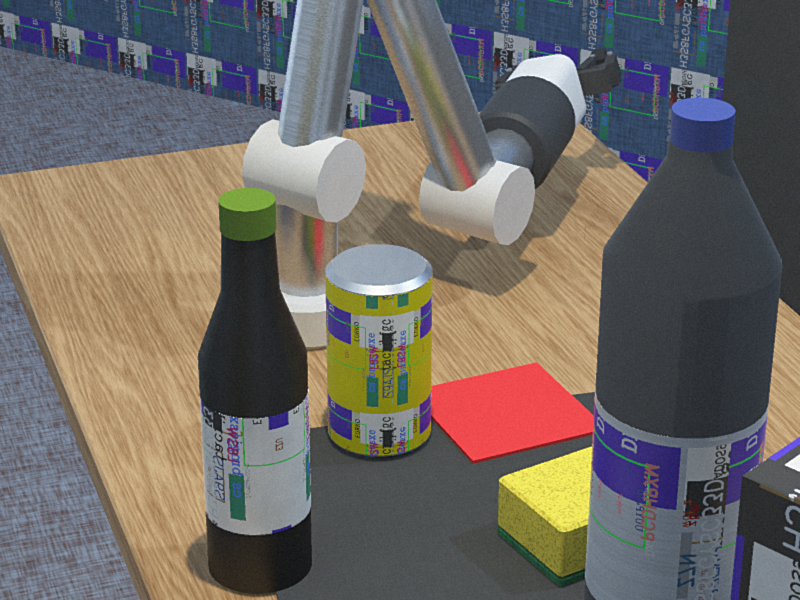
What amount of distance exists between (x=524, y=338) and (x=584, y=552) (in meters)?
0.296

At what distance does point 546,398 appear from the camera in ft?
4.320

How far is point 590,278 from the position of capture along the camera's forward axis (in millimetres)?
1485

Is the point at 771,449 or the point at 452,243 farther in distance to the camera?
the point at 452,243

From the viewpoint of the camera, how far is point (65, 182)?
64.54 inches

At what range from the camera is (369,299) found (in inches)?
47.19

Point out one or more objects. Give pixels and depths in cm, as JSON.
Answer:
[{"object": "tile", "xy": [508, 412], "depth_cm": 130.1}]

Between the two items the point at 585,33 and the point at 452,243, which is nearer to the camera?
the point at 452,243

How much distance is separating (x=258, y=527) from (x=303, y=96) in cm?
34.4

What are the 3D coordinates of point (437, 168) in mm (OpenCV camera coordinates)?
(27, -93, 1414)

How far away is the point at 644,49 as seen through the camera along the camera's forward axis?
376.5 cm

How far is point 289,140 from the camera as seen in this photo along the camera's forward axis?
1.338 meters

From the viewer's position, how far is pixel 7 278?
11.740 feet

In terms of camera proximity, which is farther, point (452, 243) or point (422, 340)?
point (452, 243)

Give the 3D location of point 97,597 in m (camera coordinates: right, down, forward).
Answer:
(-0.413, 0.406, 2.718)

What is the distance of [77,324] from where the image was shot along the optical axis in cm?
141.8

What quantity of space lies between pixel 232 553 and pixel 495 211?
387mm

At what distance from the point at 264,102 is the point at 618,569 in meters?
3.344
